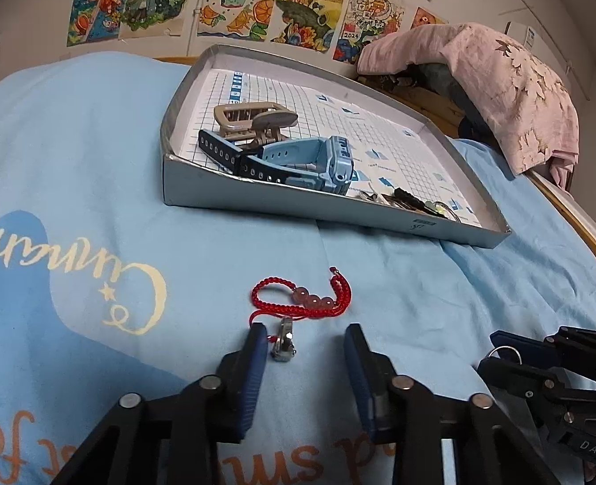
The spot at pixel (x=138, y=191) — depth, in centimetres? roughly 14.6cm
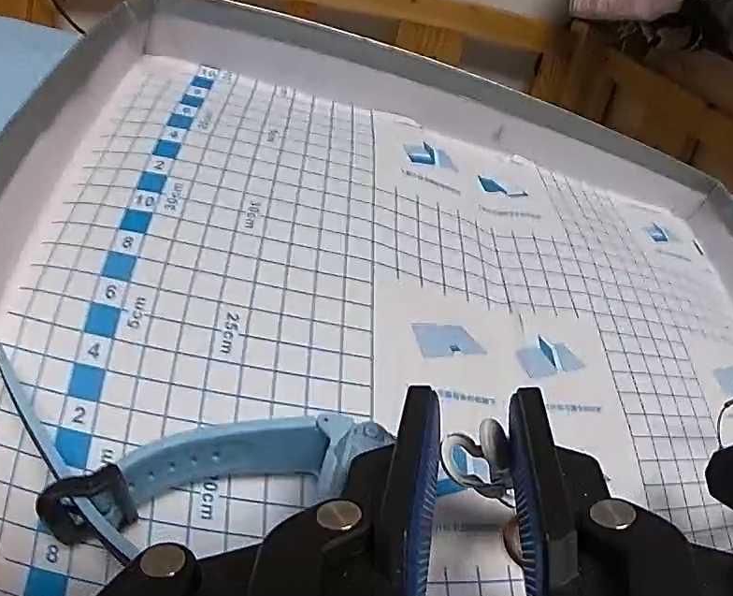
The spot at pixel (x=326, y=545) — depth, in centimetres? roughly 7.4cm
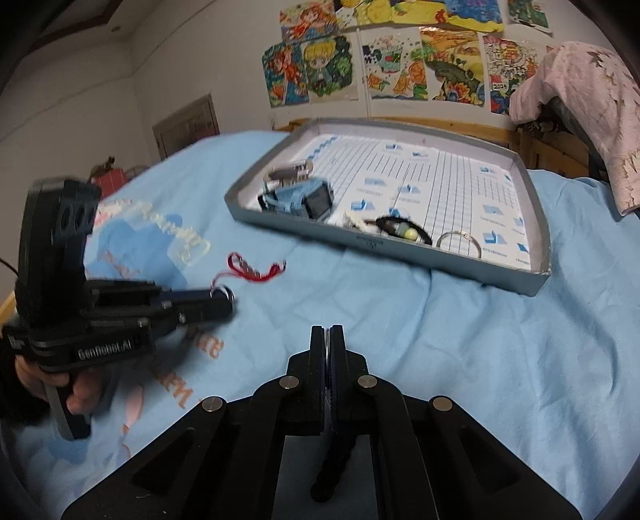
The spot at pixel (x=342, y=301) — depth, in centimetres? roughly 18.3cm
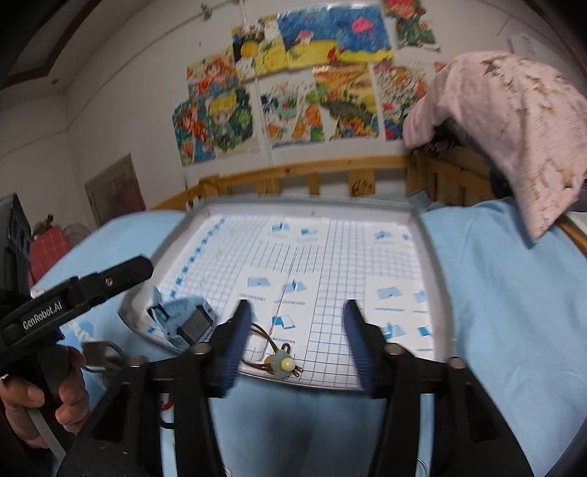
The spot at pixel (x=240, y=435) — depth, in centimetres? roughly 12.8cm
